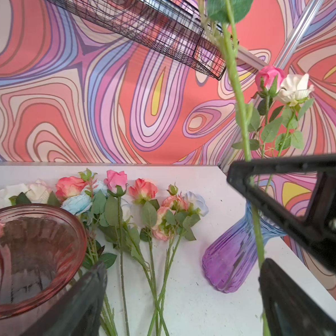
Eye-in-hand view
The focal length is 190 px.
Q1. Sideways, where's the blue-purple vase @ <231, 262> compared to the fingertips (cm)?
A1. Right 11.0 centimetres.

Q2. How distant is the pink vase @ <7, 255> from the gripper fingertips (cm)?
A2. About 20.3 centimetres.

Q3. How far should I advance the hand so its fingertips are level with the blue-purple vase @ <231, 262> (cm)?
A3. About 21.1 centimetres.

